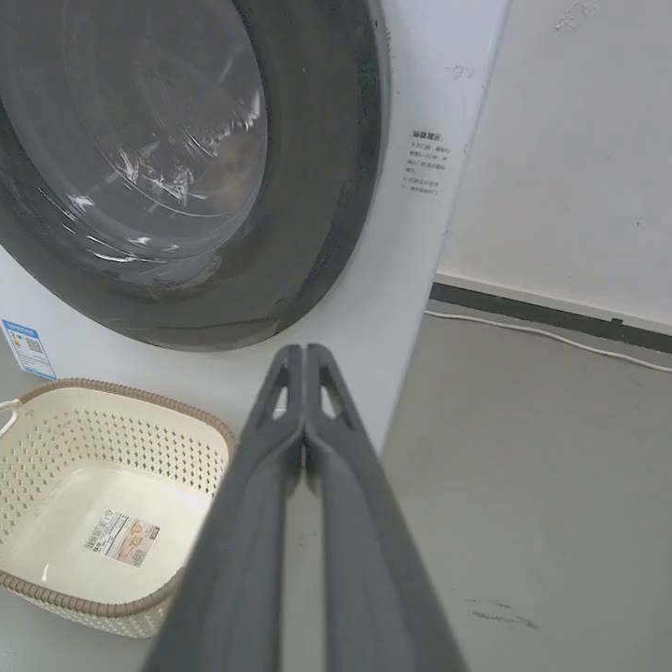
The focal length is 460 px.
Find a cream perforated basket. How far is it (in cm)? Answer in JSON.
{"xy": [68, 511], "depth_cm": 60.9}
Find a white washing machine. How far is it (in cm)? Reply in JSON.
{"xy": [197, 150], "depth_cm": 45.2}
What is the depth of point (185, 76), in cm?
41.2
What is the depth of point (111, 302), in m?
0.52
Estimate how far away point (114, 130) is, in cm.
47.9
